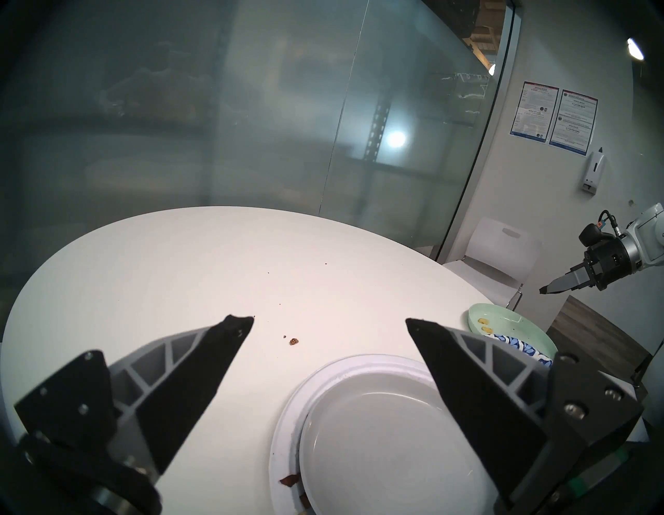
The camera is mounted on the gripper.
Which sits closer to the camera, the surface at (501, 157) or the surface at (376, 203), in this frame? The surface at (376, 203), it seems.
Is the camera closer to the surface at (237, 89) than to the surface at (415, 200)? Yes.
Check: the surface at (176, 160) nearer than 1.6 feet to camera? No.
Out of the surface at (533, 316) and the surface at (438, 360), which is closer in? The surface at (438, 360) is nearer.
Determine the distance from the surface at (501, 157) to the surface at (237, 89). 6.0 feet
